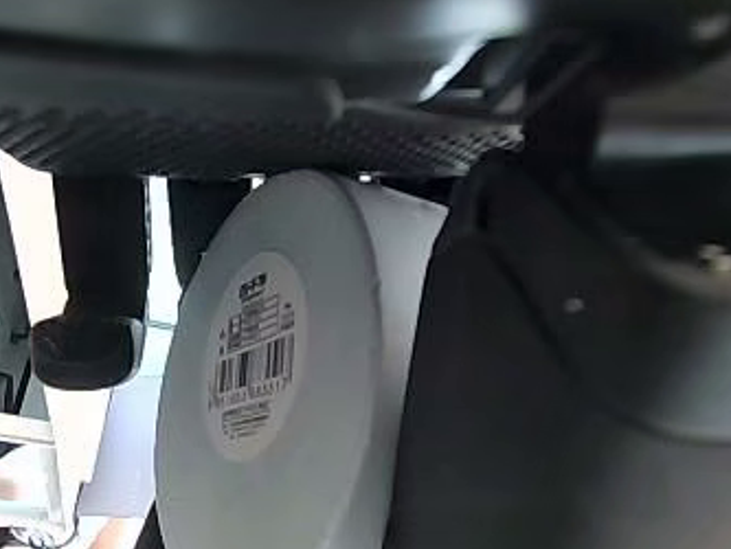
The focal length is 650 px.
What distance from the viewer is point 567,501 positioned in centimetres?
5.1

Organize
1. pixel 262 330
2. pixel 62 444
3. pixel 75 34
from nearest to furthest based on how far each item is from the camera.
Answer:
pixel 75 34 < pixel 262 330 < pixel 62 444

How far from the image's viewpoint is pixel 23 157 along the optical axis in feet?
0.283

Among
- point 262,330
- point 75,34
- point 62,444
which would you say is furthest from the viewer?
point 62,444

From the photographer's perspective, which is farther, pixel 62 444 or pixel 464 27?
pixel 62 444

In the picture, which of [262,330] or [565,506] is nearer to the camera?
[565,506]

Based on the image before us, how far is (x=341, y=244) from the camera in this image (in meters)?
0.079

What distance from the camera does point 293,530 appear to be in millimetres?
70

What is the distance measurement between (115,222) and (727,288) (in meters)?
0.107

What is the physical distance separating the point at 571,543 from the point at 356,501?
2.3 centimetres

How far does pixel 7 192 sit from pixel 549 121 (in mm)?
378

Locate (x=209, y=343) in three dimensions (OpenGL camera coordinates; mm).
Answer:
(-25, -11, -101)

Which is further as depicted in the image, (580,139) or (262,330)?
(262,330)

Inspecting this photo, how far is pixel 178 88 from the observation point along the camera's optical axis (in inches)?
2.09

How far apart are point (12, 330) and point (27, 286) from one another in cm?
17.0

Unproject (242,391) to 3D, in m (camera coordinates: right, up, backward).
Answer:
(-0.017, -0.016, -0.088)

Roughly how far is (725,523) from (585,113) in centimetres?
3.3

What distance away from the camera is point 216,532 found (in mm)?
84

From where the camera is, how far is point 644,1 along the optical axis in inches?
2.00

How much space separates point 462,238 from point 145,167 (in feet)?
0.180

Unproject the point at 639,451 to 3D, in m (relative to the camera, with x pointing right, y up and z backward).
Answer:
(0.020, -0.013, -0.049)

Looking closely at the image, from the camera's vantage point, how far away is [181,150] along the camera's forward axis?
8.7 cm

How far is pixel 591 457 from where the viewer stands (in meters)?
0.050
